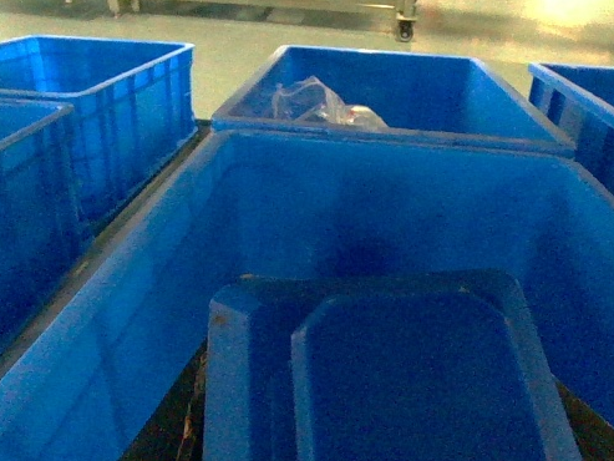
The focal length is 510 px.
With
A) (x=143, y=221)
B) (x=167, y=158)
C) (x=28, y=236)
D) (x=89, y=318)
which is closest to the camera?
(x=89, y=318)

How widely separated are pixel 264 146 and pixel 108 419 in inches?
11.07

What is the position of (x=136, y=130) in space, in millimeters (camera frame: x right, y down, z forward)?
(-240, -141, 705)

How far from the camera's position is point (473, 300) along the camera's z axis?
2.73 inches

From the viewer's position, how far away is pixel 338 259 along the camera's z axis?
0.51 m

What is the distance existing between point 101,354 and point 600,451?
8.62 inches

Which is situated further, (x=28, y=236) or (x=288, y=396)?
(x=28, y=236)

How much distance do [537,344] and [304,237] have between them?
1.418 feet

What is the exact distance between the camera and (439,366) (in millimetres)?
64

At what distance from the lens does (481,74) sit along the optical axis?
2.554 ft

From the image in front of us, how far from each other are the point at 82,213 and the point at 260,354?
1.836 feet

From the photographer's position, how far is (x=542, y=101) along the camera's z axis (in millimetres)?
792

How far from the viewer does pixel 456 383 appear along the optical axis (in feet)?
0.21

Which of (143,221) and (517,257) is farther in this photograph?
(517,257)

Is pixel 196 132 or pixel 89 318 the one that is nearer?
pixel 89 318

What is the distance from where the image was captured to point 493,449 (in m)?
0.06

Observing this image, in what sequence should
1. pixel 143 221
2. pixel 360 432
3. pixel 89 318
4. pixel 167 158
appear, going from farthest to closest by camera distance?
pixel 167 158
pixel 143 221
pixel 89 318
pixel 360 432

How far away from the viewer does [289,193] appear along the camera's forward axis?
482mm

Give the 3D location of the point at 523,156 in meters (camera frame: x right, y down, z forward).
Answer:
(0.191, -0.065, 0.443)

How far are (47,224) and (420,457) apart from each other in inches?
19.93

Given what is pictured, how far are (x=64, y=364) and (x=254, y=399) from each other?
17.4 cm

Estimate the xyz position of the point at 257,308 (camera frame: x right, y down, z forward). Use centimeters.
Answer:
(-0.7, 1.0, 6.7)

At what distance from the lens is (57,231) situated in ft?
1.67
